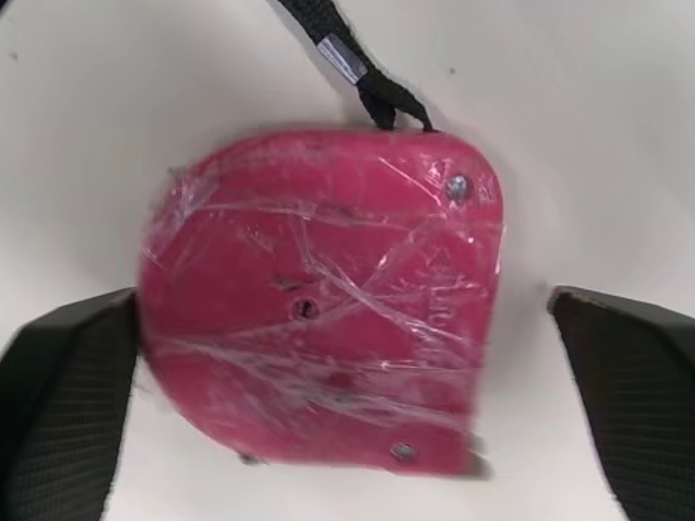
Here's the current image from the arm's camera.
Question: Give the depth of the spot at pixel (89, 42) relative to the camera. A rough figure will do.
Answer: I'd estimate 87 millimeters.

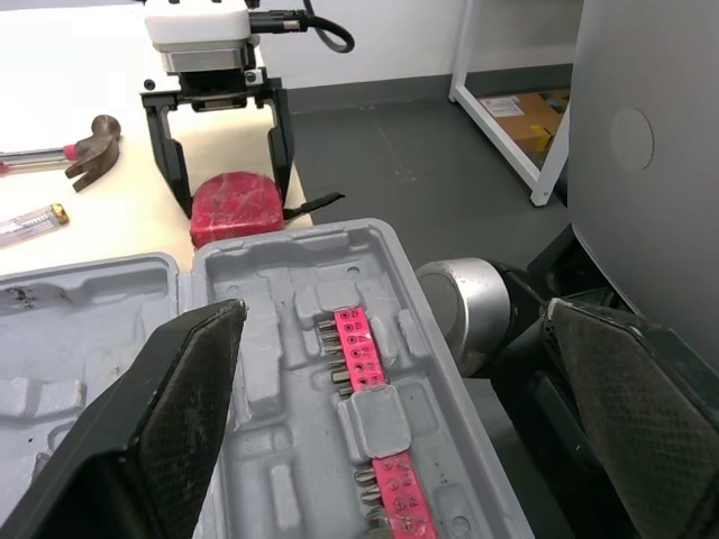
Question: Give the depth of the spot at pixel (410, 377) relative to the camera. A rough figure will do.
Answer: I'd estimate 222 millimeters.

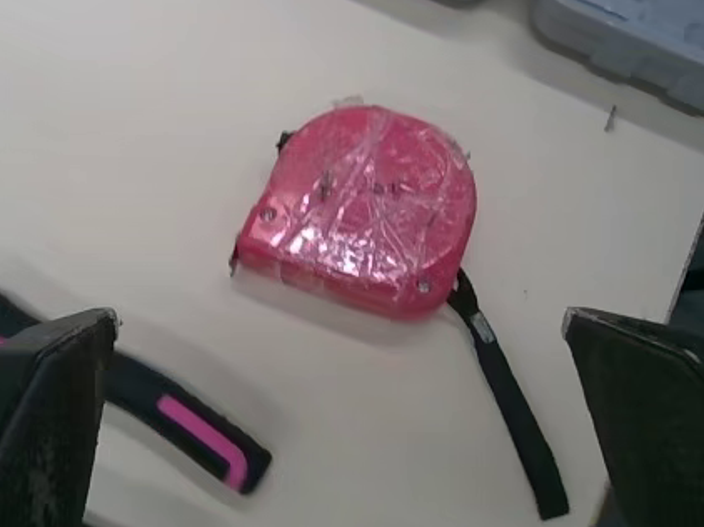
Question: Give the depth of the pink tape measure @ (364, 204) relative to the camera. A rough figure will do.
Answer: I'd estimate 183 millimeters.

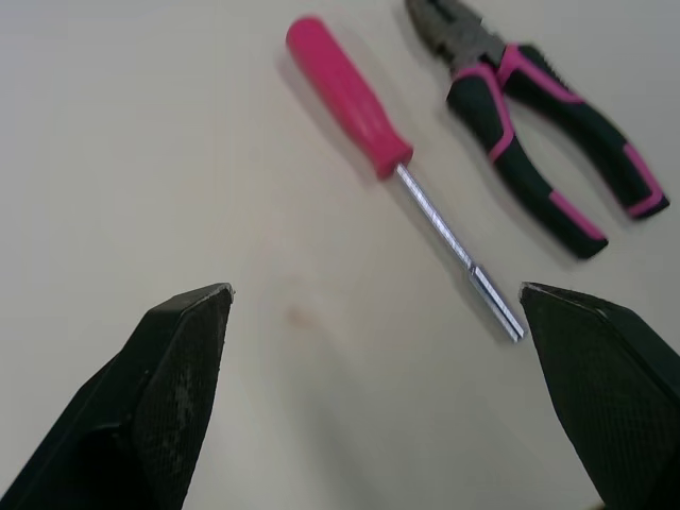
Question: Give the depth of the screwdriver @ (351, 101) relative to the camera. A rough figure will do.
Answer: I'd estimate 187 millimeters.

